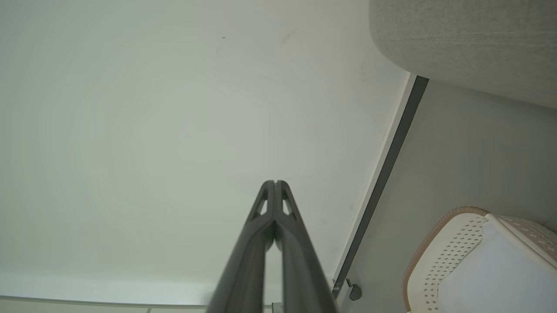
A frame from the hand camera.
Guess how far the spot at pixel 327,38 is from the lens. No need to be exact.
around 546 millimeters
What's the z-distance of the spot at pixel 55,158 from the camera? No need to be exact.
around 651 millimeters
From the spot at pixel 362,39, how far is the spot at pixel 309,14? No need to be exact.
around 156 millimeters
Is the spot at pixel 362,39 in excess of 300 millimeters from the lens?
yep
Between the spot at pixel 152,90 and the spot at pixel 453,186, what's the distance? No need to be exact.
around 837 millimeters
